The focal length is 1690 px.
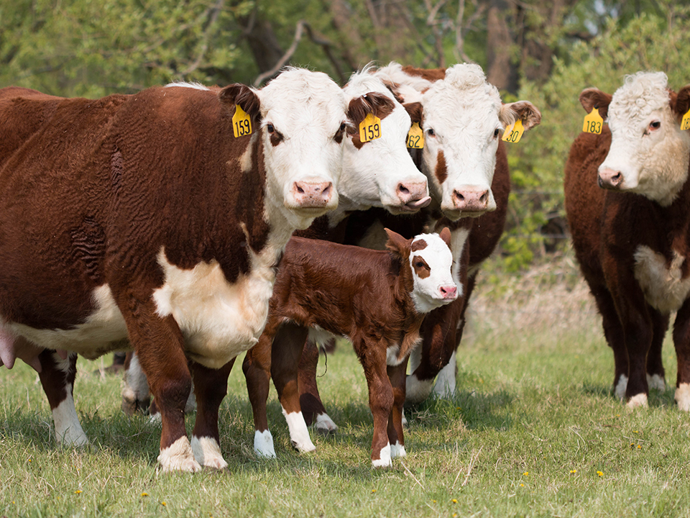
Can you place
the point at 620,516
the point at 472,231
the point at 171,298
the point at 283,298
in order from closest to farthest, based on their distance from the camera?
1. the point at 620,516
2. the point at 171,298
3. the point at 283,298
4. the point at 472,231

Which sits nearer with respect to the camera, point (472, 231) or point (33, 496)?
point (33, 496)

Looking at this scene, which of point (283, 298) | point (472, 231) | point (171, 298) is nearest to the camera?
point (171, 298)

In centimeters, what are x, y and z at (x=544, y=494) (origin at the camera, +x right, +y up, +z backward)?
(100, -118, -847)

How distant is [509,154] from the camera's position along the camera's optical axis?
31289 mm

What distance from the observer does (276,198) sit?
30.6ft

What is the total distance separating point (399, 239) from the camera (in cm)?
1098

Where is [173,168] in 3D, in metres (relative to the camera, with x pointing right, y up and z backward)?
(-0.98, 0.52, -9.71)

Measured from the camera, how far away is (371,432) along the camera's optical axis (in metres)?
12.8

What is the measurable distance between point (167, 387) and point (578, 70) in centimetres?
1995

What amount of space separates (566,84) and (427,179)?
54.5 ft

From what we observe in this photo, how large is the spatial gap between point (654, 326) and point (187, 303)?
27.7 feet

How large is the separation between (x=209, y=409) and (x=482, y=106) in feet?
12.5

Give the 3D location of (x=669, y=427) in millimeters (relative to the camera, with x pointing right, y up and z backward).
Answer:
(2300, -1194, -11979)

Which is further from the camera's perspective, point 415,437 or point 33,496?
point 415,437

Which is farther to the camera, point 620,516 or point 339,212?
point 339,212

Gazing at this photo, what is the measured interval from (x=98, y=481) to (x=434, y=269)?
9.02 feet

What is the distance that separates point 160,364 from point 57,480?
0.85 meters

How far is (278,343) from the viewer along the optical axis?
11986 millimetres

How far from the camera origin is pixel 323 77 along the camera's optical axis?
967cm

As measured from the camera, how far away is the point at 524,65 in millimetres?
37115

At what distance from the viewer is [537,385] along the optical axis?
52.6ft

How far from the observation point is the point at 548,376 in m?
17.4
